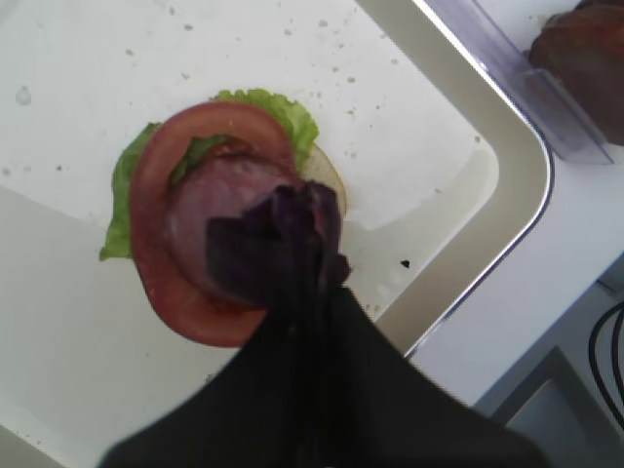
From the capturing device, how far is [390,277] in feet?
0.721

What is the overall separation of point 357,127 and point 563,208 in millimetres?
105

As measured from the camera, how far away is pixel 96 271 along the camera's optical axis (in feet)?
0.663

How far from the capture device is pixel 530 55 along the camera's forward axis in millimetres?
190

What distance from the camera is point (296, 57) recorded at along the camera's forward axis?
19.6cm

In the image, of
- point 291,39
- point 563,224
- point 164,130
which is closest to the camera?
point 164,130

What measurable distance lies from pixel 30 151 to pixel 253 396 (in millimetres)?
165

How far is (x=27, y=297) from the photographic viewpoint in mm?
200

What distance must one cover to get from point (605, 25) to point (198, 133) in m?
0.139

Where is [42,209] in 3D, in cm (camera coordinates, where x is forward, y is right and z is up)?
(19.4, -10.9, 0.1)

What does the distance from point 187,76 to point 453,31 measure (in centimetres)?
10.6

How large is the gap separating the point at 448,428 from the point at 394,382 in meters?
0.015

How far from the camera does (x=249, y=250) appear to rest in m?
0.134

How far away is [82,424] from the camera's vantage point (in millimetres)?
214

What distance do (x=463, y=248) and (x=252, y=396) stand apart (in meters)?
0.162

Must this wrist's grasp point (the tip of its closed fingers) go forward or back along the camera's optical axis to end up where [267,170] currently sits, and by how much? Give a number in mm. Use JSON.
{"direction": "forward", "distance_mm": 47}

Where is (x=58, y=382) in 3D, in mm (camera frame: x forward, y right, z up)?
(209, -111, -74)

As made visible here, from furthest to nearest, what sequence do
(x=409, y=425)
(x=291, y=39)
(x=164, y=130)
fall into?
(x=291, y=39), (x=164, y=130), (x=409, y=425)

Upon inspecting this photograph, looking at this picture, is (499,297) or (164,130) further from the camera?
(499,297)

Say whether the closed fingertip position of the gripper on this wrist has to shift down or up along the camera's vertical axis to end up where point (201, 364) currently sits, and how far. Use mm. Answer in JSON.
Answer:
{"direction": "down", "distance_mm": 41}

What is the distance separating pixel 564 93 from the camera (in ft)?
0.603

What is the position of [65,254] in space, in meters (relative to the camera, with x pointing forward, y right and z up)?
(0.199, -0.102, -0.018)

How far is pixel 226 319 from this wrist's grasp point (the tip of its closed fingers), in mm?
71

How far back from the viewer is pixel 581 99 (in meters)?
0.180

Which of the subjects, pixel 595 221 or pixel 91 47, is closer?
pixel 91 47

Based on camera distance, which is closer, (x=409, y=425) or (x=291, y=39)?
(x=409, y=425)

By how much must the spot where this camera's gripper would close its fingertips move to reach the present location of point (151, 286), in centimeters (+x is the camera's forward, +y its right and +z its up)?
(5.7, -6.1, 0.0)
